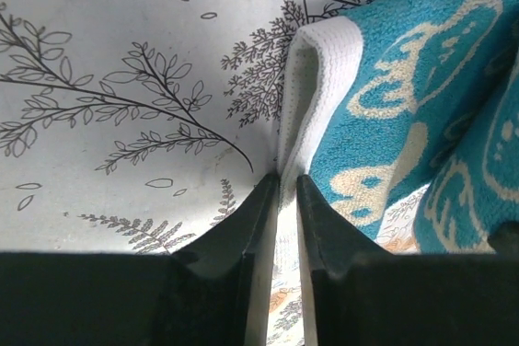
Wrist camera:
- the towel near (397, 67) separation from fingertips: 5.8 cm
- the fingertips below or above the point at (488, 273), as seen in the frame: above
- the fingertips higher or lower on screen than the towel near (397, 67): lower
